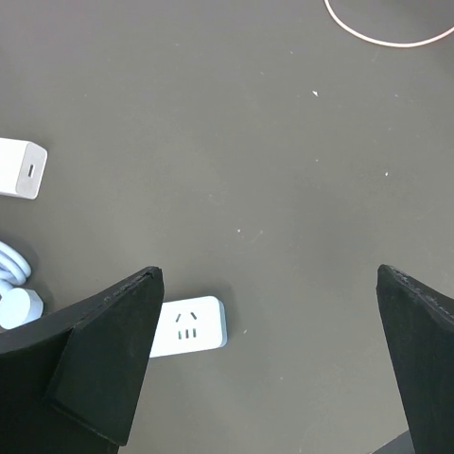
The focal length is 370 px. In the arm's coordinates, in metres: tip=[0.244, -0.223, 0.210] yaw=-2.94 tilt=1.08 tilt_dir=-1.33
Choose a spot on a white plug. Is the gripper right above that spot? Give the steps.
White plug: at (192, 325)
Where the gripper would land: (289, 292)
Error right in the picture ≈ -0.081 m
Error up in the picture ≈ -0.028 m
Picture right, in the arm's axes = (cos(yaw), sin(yaw)) = (cos(-2.94), sin(-2.94)) = (-0.980, -0.200)
Picture up, in the arm's axes = (-sin(yaw), cos(yaw)) = (0.200, -0.980)
Move = error right × picture right + error up × picture up = -0.081 × (-0.980, -0.200) + (-0.028) × (0.200, -0.980) = (0.074, 0.044) m
Goal = tip + move = (0.244, -0.223) + (0.074, 0.044) = (0.318, -0.179) m
Distance to move = √(0.074² + 0.044²) = 0.086 m
Lined up (within 0.02 m)? 0.086 ≥ 0.02, so no
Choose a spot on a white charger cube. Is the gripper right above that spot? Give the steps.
White charger cube: at (6, 165)
Where the gripper would land: (289, 292)
Error right in the picture ≈ -0.269 m
Error up in the picture ≈ 0.120 m
Picture right, in the arm's axes = (cos(yaw), sin(yaw)) = (cos(-2.94), sin(-2.94)) = (-0.980, -0.200)
Picture up, in the arm's axes = (-sin(yaw), cos(yaw)) = (0.200, -0.980)
Move = error right × picture right + error up × picture up = -0.269 × (-0.980, -0.200) + 0.120 × (0.200, -0.980) = (0.288, -0.064) m
Goal = tip + move = (0.244, -0.223) + (0.288, -0.064) = (0.532, -0.287) m
Distance to move = √(0.288² + (-0.064)²) = 0.295 m
Lined up (within 0.02 m)? 0.295 ≥ 0.02, so no
